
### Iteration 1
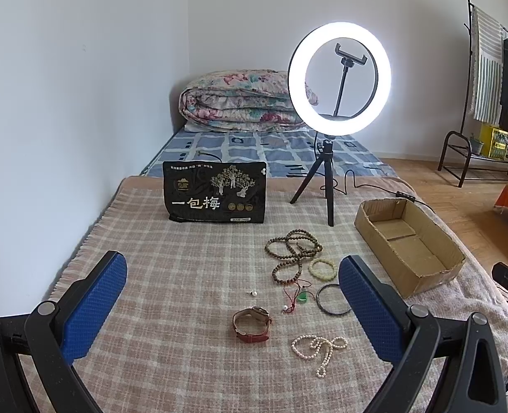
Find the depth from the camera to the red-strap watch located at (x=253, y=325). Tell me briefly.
Looks like 0.373 metres.
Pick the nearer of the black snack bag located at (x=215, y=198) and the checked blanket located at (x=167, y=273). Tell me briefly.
Closer: the checked blanket
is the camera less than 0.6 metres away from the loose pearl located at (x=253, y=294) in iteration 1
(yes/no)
Yes.
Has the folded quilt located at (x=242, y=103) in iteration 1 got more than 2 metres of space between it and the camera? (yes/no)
No.

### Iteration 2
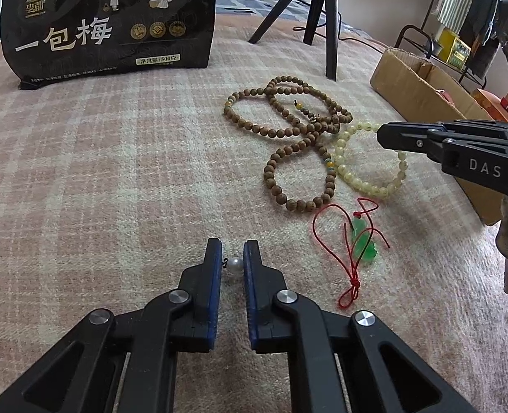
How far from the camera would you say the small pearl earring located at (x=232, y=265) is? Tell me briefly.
Approximately 0.129 metres.
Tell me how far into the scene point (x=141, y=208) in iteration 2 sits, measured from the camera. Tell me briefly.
Roughly 0.135 metres.
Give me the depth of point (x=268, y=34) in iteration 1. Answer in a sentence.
Point (x=268, y=34) in iteration 1 sits about 1.441 metres away.
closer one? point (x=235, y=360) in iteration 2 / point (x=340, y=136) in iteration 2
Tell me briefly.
Looks like point (x=235, y=360) in iteration 2.
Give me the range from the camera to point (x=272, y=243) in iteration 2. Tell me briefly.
Approximately 0.142 metres.
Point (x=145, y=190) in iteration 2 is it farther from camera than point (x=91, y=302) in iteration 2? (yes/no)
Yes.
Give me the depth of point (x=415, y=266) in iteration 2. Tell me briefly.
Maybe 0.152 metres.
